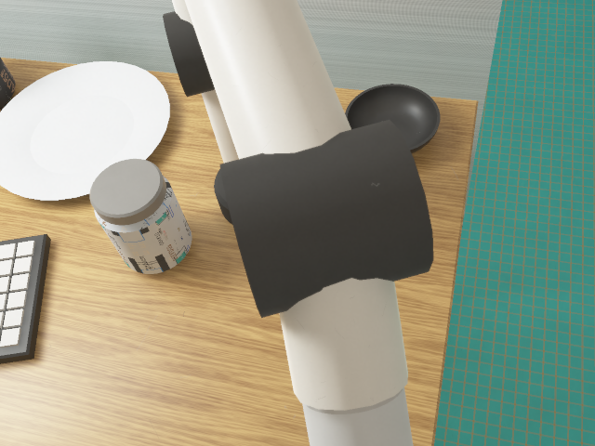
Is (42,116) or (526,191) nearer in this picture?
(42,116)

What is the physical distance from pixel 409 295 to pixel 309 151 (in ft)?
1.160

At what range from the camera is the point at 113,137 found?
70.9cm

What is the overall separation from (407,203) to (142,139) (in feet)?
1.715

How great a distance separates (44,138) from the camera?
0.721 meters

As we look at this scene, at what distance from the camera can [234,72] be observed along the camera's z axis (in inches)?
9.97

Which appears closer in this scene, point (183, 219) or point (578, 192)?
point (183, 219)

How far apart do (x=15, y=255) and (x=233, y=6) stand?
0.454 metres

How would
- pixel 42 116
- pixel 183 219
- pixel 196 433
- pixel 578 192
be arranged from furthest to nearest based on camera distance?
pixel 578 192 → pixel 42 116 → pixel 183 219 → pixel 196 433

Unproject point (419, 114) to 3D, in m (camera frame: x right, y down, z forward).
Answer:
(0.130, -0.115, 0.669)

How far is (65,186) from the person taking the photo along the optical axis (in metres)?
0.665

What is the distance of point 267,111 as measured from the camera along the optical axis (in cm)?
24.3

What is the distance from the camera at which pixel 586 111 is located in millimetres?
1483

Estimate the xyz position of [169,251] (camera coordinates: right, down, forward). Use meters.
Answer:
(-0.118, 0.026, 0.580)

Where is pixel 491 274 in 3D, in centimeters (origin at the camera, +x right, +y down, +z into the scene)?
(39.0, 10.4, 126.9)

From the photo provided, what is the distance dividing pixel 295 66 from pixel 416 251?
3.42 inches

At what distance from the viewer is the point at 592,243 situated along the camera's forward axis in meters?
1.283

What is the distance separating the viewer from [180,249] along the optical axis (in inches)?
23.33

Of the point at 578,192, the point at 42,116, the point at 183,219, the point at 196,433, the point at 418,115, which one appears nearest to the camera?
the point at 196,433

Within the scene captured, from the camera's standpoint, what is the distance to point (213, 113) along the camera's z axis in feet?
1.683

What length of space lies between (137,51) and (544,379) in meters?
0.886

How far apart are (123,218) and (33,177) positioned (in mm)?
211

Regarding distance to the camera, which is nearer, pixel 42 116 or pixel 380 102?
pixel 380 102
